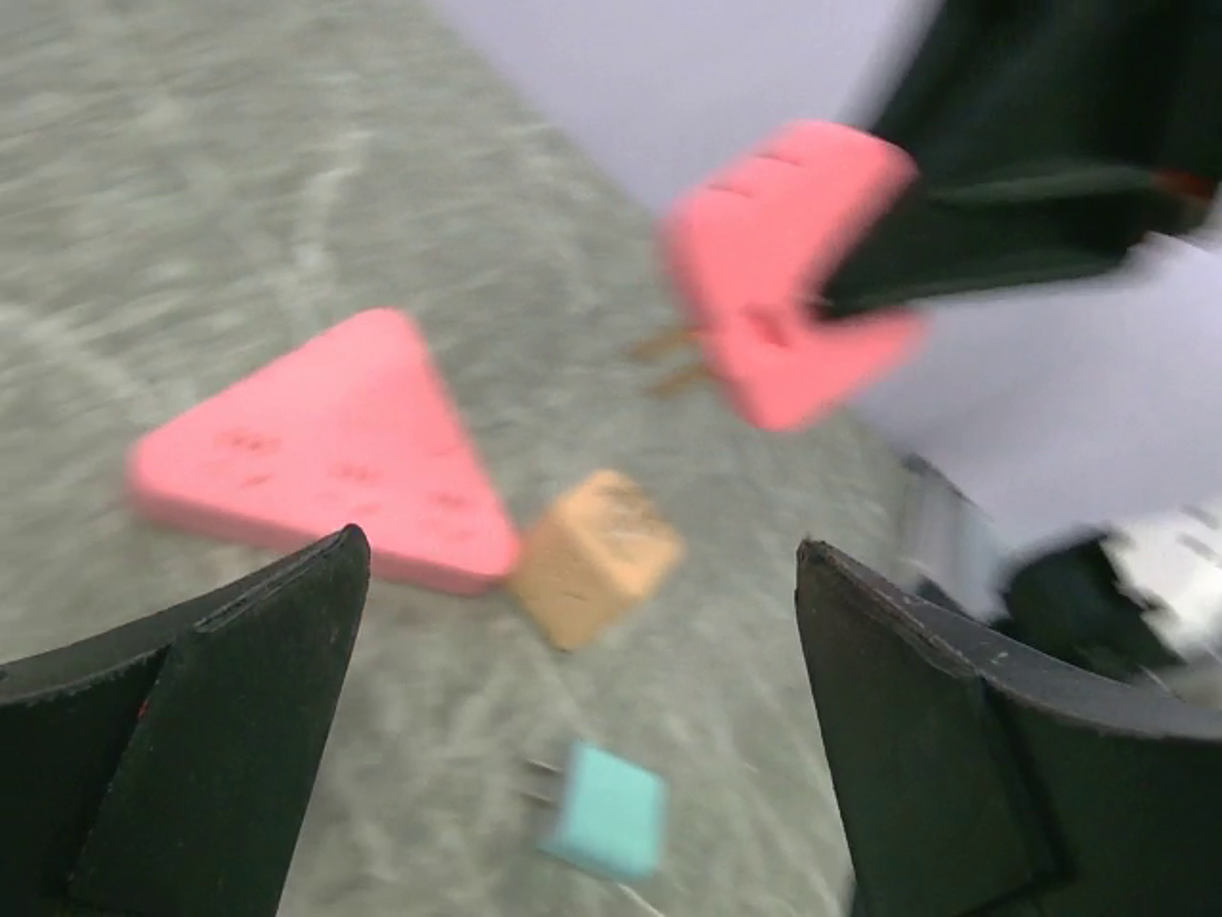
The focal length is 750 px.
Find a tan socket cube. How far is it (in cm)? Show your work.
Pixel: (600, 553)
Endpoints: (525, 608), (654, 507)
Apparent size = sqrt((654 - 525)^2 + (608 - 507)^2) = 164 px
Real size ≈ 7.7 cm
Distance = focal length * real size / apparent size = 750 * 7.7 / 164 = 35.2 cm
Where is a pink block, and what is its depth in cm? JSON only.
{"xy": [346, 430], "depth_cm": 30.9}
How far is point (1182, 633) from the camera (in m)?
0.392
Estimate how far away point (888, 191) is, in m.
0.165
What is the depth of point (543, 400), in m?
0.457
